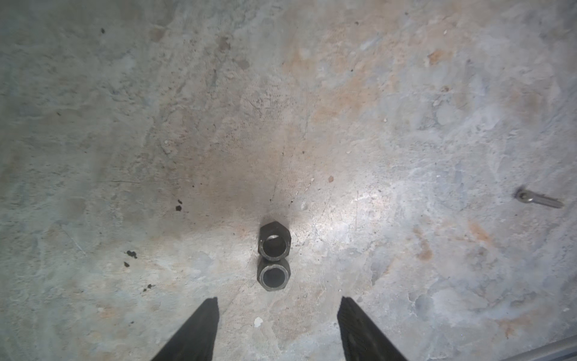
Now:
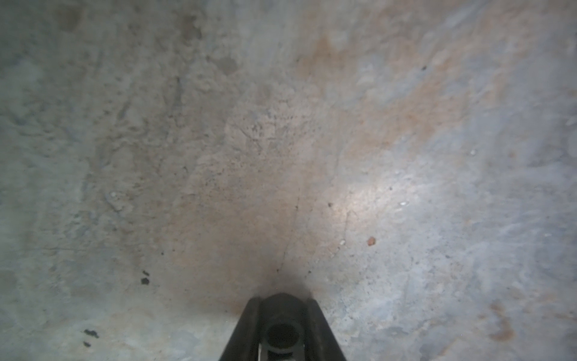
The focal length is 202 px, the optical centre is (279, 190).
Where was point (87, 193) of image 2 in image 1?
[149, 141]
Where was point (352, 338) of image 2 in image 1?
[322, 258]
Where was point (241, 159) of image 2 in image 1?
[249, 120]
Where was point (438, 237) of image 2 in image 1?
[372, 176]
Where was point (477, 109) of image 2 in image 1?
[383, 94]
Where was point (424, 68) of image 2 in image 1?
[351, 70]
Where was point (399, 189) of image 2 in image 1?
[345, 143]
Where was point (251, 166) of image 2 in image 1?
[254, 125]
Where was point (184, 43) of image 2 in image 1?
[220, 51]
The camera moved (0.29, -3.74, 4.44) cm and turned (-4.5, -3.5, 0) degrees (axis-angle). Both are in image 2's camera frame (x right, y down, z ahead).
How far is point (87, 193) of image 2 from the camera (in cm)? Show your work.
Same point in image 1: (149, 141)
Lens distortion: small
Corrected for the turn = (149, 141) rotated by (4.5, 3.5, 0) degrees = (163, 126)
Disparity in x = 163 - 87 = 76 px
Pixels from centre = 163 - 279 = -116 px
Depth = (focal length · move right - pixels from centre · move ahead) / disparity = (202 · 0.29 - (-116) · 4.44) / 76 = (58.58 - (-515.04)) / 76 = 573.62 / 76 = 7.5 cm
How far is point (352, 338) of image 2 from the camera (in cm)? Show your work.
Same point in image 1: (322, 258)
Lens distortion: small, but non-square pixels can throw off triangulation
Depth by eye ≈ 10.5 cm
